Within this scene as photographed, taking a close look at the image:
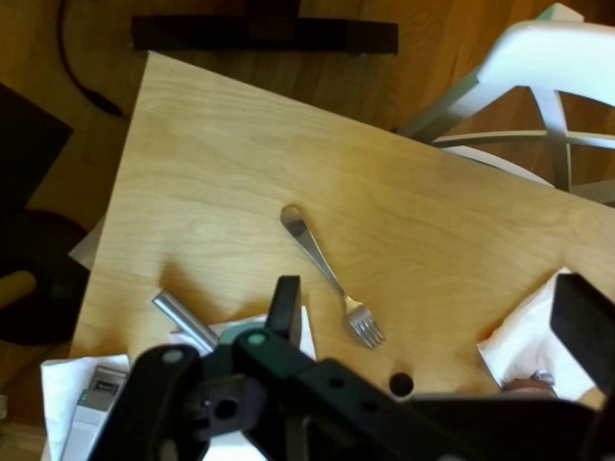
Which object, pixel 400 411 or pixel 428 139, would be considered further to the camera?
pixel 428 139

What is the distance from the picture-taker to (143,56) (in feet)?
3.834

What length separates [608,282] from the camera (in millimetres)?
601

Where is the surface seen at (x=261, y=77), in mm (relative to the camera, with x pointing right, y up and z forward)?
(-113, 380, 1178)

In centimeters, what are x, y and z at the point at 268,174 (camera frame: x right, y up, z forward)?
(-4.4, 6.4, 54.1)

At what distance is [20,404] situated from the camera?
1.225m

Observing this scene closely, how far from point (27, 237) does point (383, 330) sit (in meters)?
0.956

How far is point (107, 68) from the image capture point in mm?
1170

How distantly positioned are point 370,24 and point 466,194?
2.277 ft

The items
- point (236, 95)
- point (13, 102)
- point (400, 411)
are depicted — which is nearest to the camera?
point (400, 411)

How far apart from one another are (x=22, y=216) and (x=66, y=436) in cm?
80.4

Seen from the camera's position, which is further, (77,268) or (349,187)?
(77,268)

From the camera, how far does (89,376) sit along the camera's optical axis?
540mm

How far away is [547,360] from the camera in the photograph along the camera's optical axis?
1.979ft

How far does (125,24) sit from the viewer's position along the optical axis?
115.7cm

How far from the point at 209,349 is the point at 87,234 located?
0.815 metres

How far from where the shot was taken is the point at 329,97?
119.5cm

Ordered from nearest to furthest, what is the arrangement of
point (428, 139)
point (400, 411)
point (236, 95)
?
point (400, 411), point (236, 95), point (428, 139)

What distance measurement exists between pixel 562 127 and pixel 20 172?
1.176 m

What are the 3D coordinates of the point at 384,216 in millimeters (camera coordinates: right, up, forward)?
(93, 17, 560)

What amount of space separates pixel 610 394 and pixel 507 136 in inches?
25.73

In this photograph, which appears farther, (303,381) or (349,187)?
(349,187)

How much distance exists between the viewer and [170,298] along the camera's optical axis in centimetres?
53.1
